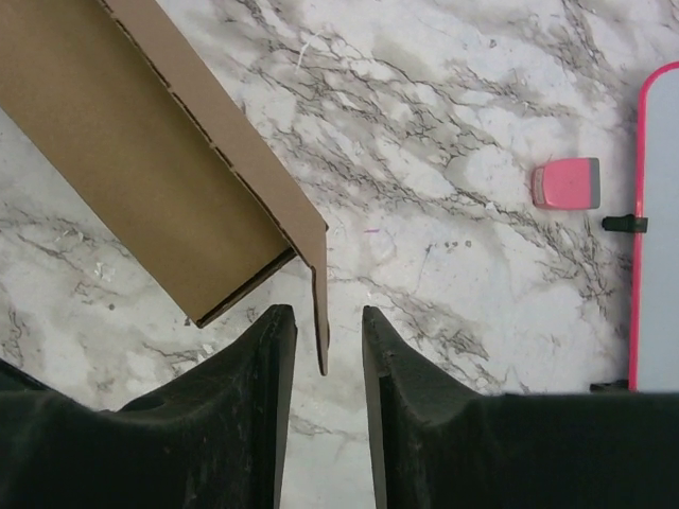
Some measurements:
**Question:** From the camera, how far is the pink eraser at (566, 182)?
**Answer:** About 377 mm from the camera.

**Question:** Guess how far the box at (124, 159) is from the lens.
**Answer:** Close to 160 mm.

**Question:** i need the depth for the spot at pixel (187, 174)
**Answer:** The depth is 165 mm.

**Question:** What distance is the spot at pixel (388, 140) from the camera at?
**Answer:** Maybe 364 mm.

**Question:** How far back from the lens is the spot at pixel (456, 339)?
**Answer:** 387 mm or so.

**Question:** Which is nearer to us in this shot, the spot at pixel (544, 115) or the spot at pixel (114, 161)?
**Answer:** The nearer one is the spot at pixel (114, 161).

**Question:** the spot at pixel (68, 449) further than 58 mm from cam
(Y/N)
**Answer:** N

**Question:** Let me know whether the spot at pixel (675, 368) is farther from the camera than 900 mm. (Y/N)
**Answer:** N

